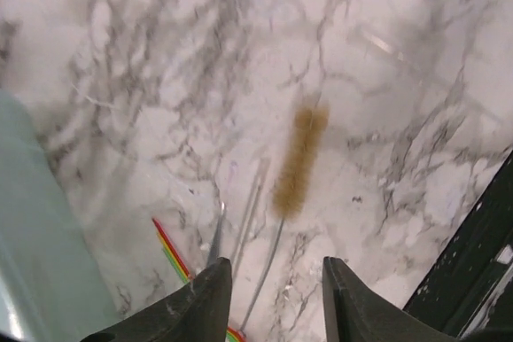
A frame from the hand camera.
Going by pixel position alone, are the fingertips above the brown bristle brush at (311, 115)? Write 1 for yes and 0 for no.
0.
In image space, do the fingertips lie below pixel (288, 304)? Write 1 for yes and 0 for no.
0.
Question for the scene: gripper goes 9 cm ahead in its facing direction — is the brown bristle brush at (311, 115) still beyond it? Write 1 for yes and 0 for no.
1
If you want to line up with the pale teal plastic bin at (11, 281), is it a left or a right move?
Left, judging by the image.
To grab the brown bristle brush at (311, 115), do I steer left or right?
Confirmed: right.
